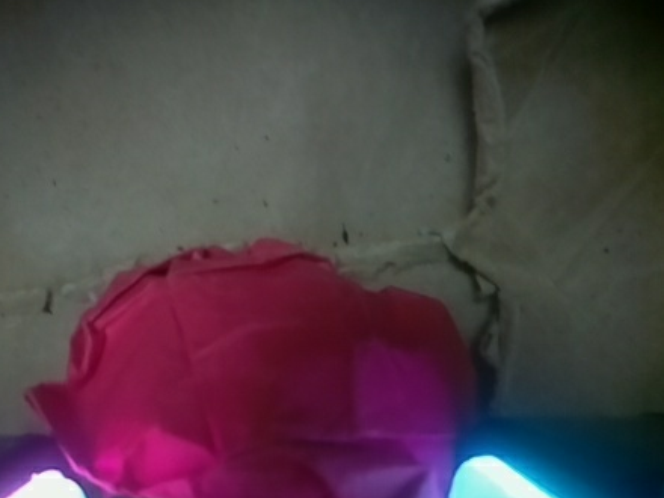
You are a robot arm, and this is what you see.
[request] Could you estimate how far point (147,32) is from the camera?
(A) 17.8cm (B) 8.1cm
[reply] B
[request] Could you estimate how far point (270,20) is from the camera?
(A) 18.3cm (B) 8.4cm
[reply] B
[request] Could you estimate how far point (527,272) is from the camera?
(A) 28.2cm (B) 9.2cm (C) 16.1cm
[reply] B
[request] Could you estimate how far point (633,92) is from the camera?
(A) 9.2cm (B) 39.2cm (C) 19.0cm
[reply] A
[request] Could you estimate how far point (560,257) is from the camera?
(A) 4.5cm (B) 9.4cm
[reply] B
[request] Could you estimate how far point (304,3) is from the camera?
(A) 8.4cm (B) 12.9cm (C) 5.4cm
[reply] A
